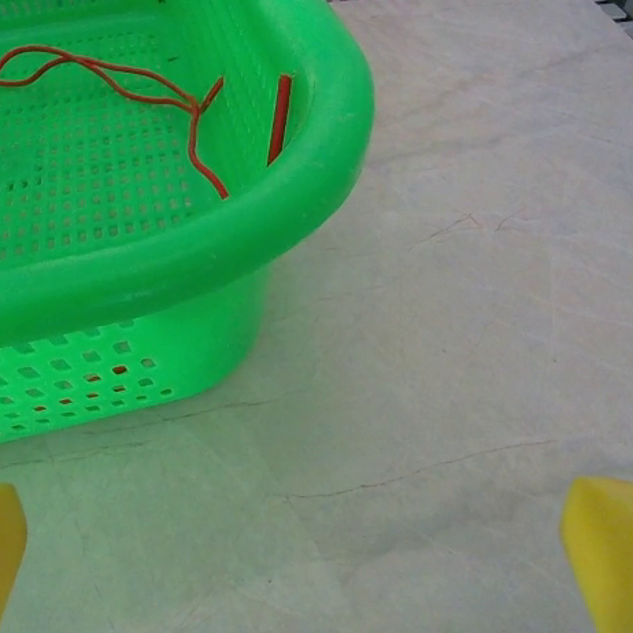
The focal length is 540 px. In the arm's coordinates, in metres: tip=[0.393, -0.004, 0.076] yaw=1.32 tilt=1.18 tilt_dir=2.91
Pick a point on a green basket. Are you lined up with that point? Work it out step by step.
Green basket: pixel (62, 277)
Where the gripper would land, going straight down: (302, 600)
Gap right in the image ≈ -0.036 m
Gap up in the image ≈ 0.028 m
Image right, in the arm's axes = (cos(yaw), sin(yaw)) = (cos(1.32), sin(1.32)) = (0.248, 0.969)
Image up, in the arm's axes = (-sin(yaw), cos(yaw)) = (-0.969, 0.248)
Move = gap right * image right + gap up * image up = -0.036 * (0.248, 0.969) + 0.028 * (-0.969, 0.248) = (-0.036, -0.028) m
New position = tip + move = (0.393, -0.004) + (-0.036, -0.028) = (0.357, -0.032) m
Distance to move = sqrt((-0.036)^2 + (-0.028)^2) = 0.046 m
Lined up (within 0.02 m)? 0.046 >= 0.02, so no
